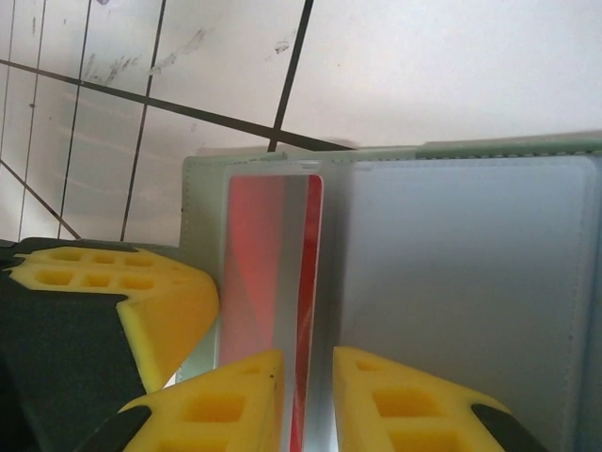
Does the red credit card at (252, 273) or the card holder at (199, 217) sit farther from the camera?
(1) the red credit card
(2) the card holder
2
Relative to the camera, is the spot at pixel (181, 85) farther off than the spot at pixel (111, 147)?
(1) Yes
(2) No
2
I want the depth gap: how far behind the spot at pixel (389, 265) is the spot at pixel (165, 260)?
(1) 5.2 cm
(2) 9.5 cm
1
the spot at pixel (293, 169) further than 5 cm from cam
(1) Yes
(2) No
1
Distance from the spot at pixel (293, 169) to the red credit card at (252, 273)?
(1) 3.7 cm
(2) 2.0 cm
1
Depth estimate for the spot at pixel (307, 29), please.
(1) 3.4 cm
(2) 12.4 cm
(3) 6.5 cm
2
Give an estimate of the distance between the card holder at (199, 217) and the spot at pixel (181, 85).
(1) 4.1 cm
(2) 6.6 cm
2
